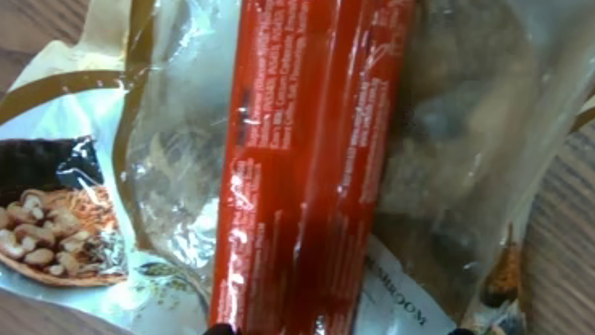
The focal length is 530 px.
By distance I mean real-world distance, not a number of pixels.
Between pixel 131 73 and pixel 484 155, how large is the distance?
0.080 meters

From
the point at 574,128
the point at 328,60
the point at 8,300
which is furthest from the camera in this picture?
the point at 8,300

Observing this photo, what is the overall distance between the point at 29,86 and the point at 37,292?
0.051 metres

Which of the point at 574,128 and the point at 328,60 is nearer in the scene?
the point at 328,60

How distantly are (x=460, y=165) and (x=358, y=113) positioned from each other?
0.084ft

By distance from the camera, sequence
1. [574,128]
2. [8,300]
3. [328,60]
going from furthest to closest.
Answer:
[8,300] → [574,128] → [328,60]

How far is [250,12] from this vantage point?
3.43 inches

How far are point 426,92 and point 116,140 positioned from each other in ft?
0.237

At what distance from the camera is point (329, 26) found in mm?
87

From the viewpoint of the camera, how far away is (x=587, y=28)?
0.090m

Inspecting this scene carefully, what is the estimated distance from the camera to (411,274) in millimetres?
105

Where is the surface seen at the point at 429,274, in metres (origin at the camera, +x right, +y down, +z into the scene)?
(0.027, 0.022, 0.105)

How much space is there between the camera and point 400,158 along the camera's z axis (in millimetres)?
102

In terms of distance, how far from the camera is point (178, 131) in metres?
0.116

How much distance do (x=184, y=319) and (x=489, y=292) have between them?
0.077 m

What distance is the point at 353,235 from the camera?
0.322ft

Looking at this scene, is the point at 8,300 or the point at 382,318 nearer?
the point at 382,318

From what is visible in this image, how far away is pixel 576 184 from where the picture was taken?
11.6 cm

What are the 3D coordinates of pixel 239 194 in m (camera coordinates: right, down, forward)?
(-0.010, 0.005, 0.097)

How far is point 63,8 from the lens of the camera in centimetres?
14.7

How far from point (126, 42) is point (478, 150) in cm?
8.0

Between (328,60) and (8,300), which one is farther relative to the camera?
(8,300)

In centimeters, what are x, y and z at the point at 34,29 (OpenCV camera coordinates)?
(-7.2, -3.8, 15.1)
